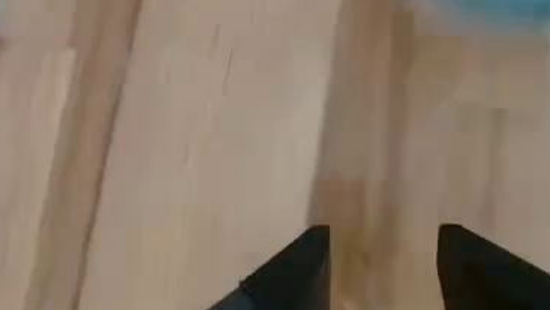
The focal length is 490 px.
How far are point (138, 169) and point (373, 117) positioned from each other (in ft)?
0.277

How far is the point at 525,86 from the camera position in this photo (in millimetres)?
163

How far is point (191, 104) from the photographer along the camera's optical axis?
179 millimetres

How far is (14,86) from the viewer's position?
0.188 m

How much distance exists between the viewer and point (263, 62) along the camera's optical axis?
177 mm

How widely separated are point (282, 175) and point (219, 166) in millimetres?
22

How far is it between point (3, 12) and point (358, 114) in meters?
0.135

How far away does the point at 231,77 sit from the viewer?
0.178 m

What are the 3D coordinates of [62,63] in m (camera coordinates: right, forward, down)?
(-0.075, 0.187, -0.033)

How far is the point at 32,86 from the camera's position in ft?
0.615

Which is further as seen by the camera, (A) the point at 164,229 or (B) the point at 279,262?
(A) the point at 164,229

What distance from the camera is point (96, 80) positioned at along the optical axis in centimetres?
18.5

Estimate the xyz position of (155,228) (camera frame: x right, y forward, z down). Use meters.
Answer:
(-0.040, 0.174, 0.025)

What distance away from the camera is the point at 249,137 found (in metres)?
0.174

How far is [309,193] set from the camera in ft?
0.553

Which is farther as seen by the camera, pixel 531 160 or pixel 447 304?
pixel 531 160

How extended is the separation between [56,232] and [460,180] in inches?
5.57

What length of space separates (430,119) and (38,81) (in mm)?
141

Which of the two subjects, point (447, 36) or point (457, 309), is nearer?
point (457, 309)

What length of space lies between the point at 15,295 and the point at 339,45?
0.464 ft

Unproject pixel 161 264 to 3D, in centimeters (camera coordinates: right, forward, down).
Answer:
(-3.8, 17.2, 3.8)
